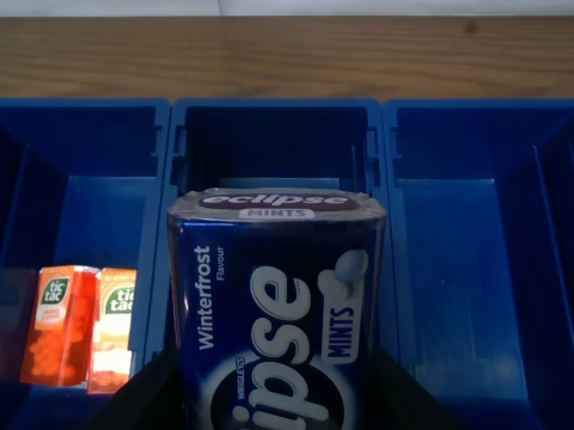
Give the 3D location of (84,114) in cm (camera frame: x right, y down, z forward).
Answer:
(-9.9, -4.9, 19.0)

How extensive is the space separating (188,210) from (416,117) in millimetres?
158

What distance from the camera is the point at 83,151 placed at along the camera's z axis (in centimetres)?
22.1

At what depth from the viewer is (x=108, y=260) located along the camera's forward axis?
0.763 ft

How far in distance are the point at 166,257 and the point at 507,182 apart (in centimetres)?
20.5

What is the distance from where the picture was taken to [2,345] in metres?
0.19

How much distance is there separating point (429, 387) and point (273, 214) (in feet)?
0.65

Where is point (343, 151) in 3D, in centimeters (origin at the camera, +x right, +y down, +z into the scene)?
(3.2, -3.6, 22.1)

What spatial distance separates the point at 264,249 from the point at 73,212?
0.22 meters

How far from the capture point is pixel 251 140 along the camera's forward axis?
0.699ft

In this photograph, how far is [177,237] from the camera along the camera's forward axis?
0.210 feet

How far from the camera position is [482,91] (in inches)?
11.25

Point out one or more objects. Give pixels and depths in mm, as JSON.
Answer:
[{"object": "mint tin", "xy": [279, 313], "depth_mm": 66}, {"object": "blue tray", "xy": [489, 110], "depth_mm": 188}]

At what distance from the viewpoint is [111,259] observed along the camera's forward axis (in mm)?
233

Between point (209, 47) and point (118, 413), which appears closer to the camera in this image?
point (118, 413)

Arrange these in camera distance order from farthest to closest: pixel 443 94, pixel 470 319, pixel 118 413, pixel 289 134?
pixel 443 94 → pixel 470 319 → pixel 289 134 → pixel 118 413

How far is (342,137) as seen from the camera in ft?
0.69

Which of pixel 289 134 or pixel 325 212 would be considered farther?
pixel 289 134
